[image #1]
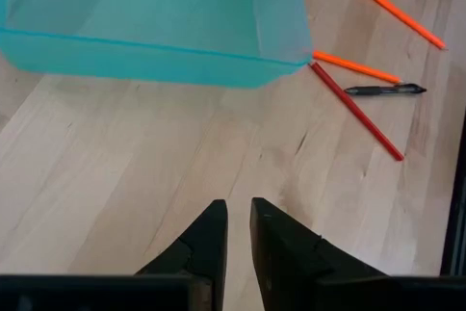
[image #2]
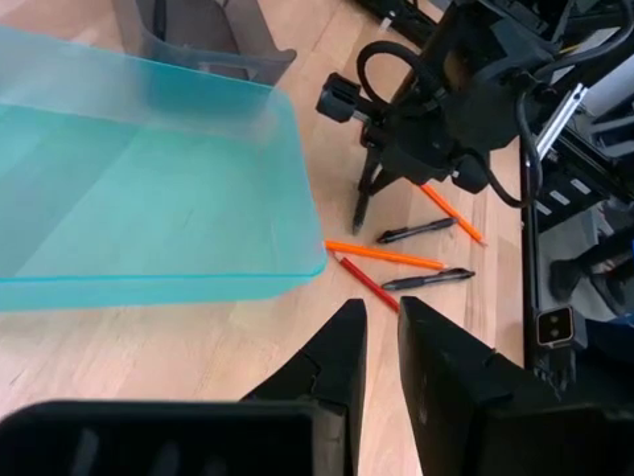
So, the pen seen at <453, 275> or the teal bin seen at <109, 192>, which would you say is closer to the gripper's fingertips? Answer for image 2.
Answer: teal bin
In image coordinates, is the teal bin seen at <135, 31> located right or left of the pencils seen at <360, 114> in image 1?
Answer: left
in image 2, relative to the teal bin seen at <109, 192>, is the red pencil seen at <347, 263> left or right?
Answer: right
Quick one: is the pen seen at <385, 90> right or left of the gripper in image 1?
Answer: right
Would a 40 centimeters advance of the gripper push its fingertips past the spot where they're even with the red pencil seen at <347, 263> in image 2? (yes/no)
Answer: Yes.
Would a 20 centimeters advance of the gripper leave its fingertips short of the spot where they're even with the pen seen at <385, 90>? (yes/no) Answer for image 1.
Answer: Yes.
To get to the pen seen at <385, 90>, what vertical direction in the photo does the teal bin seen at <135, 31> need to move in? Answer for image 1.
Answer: down
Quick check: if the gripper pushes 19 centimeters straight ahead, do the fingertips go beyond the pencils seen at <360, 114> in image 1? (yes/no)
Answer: No.
